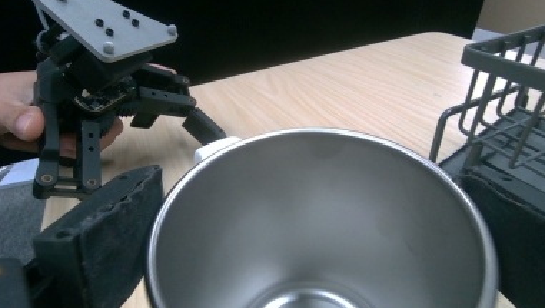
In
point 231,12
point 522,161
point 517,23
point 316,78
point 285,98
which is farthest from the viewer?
point 517,23

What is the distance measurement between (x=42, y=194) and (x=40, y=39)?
10.7 centimetres

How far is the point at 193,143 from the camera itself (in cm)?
30.1

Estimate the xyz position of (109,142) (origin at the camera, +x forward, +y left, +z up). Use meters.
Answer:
(0.251, 0.131, 0.009)

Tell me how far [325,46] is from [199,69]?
424 mm

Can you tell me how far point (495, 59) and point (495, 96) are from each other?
0.223 ft

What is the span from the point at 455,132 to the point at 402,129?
0.048 m

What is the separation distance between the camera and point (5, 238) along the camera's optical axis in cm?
108.2

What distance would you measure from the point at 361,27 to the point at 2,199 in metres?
1.512

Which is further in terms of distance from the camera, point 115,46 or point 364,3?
point 364,3

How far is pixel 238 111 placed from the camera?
1.145 feet

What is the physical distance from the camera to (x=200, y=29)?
77.0 centimetres

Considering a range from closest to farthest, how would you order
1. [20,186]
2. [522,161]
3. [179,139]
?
1. [522,161]
2. [179,139]
3. [20,186]

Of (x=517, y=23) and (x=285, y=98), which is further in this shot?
(x=517, y=23)

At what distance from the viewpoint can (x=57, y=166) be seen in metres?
0.183

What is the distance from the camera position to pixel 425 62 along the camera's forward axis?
1.408 ft

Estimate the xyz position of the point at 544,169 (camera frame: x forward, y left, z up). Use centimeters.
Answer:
(19.4, -17.5, -1.0)

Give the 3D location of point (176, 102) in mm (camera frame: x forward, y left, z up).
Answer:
(262, 80, 43)

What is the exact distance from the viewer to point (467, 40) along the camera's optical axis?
0.494 m

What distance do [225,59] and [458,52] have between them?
573 mm

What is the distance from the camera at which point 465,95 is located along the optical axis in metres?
0.347

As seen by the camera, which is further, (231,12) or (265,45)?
(265,45)

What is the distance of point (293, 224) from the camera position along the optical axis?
106 mm
